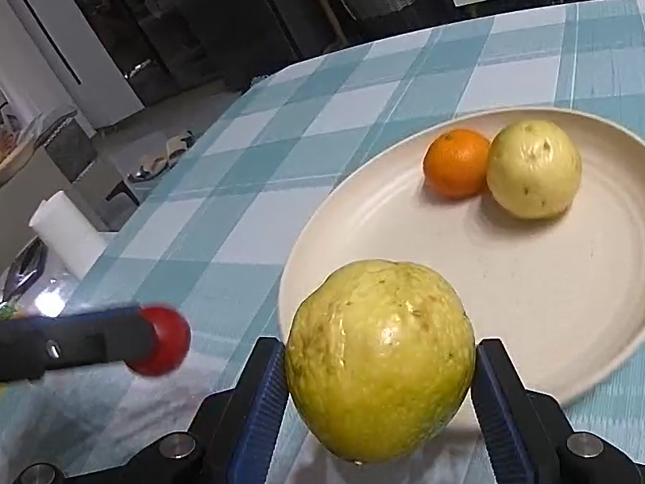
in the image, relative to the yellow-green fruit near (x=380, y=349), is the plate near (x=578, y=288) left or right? right
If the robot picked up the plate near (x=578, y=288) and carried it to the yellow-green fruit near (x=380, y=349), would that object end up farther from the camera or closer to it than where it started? closer
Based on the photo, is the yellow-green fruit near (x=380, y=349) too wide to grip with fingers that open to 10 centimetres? No
